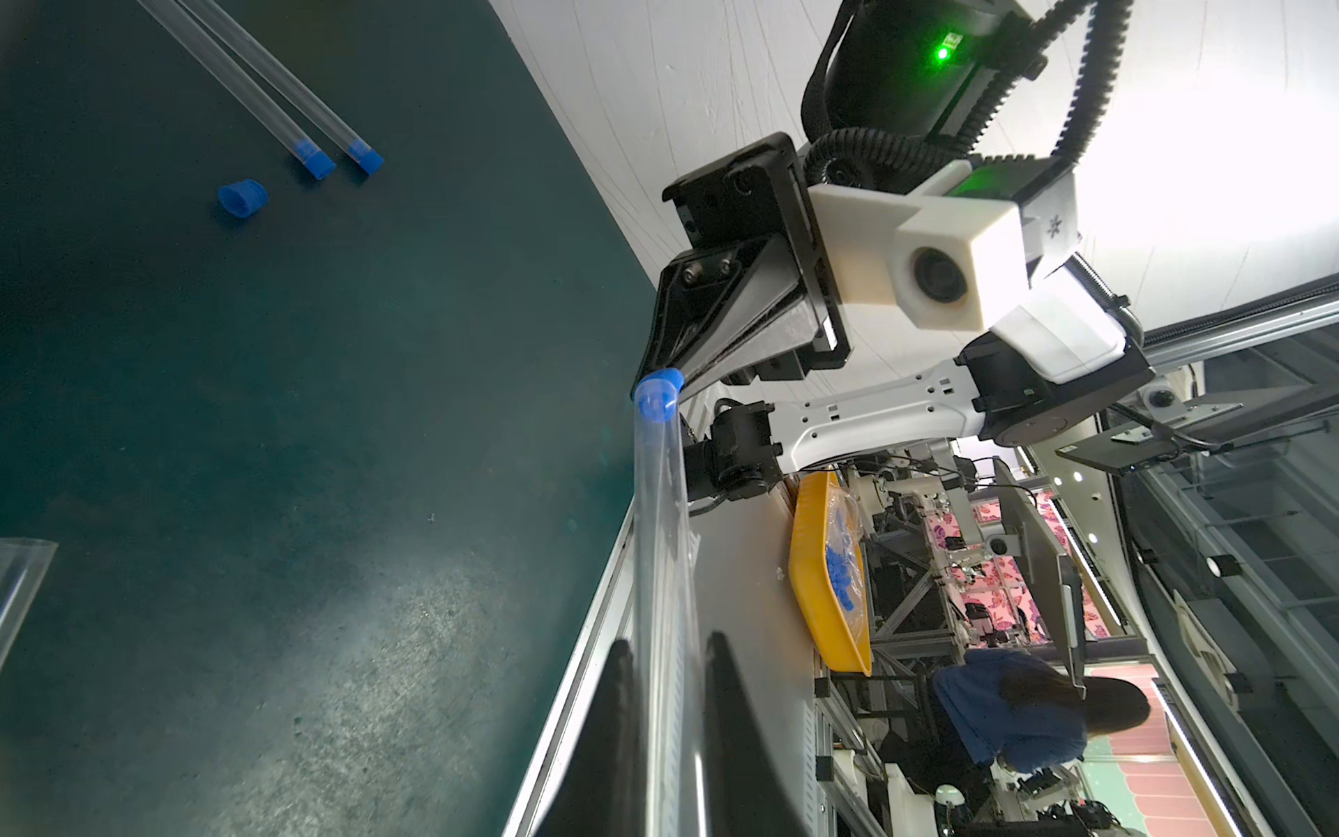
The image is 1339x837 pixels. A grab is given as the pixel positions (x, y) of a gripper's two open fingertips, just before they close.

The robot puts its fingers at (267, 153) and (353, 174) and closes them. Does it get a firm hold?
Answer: Yes

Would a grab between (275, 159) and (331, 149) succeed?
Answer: Yes

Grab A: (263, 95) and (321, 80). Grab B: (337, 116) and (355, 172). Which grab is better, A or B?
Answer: A

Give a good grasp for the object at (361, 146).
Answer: [[340, 172], [383, 152]]

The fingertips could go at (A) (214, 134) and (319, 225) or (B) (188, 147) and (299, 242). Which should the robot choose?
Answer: B

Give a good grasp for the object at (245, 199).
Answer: [[209, 171], [275, 228]]

